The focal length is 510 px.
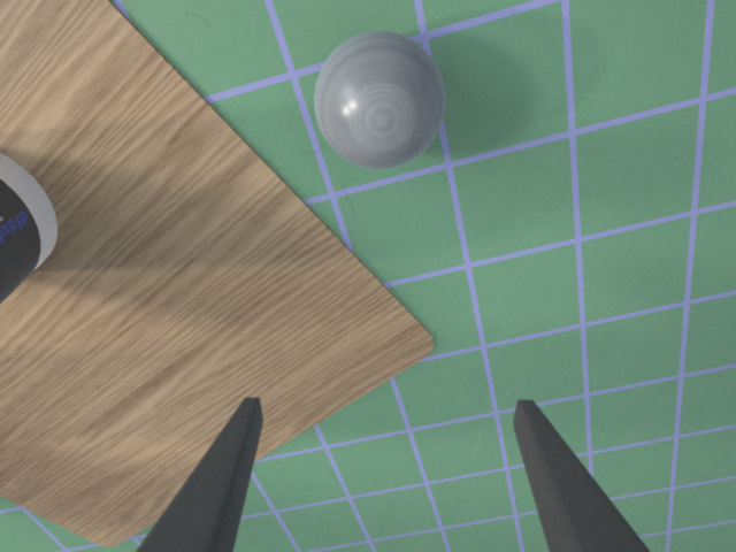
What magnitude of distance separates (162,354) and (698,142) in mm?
280

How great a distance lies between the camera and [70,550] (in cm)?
37.7

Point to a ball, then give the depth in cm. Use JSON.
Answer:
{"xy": [380, 99], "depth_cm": 16.6}

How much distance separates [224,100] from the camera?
0.21 meters

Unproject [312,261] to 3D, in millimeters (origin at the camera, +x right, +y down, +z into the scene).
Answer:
(-27, -7, 250)

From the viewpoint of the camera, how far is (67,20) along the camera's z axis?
19.2 centimetres

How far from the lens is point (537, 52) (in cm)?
20.3

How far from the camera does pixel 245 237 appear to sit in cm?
24.2

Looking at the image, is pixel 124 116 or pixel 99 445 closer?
pixel 124 116

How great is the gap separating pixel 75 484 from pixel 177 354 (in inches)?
5.48

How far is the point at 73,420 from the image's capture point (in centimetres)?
30.3

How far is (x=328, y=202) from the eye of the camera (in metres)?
0.24

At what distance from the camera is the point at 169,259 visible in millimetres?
247

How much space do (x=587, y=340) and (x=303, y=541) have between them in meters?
0.25

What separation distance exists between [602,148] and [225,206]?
169 mm

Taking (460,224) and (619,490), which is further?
(619,490)

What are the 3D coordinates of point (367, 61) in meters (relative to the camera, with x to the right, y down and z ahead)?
(0.000, -0.069, 0.166)
